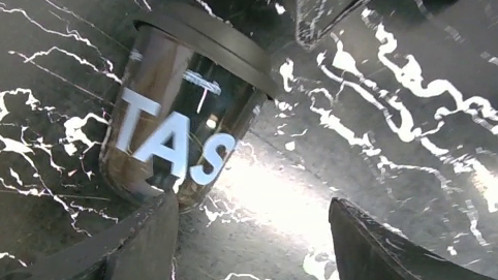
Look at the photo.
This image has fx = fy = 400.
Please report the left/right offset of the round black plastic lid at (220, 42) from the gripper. 1.9 cm to the left
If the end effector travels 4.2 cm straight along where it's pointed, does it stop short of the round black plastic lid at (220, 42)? yes
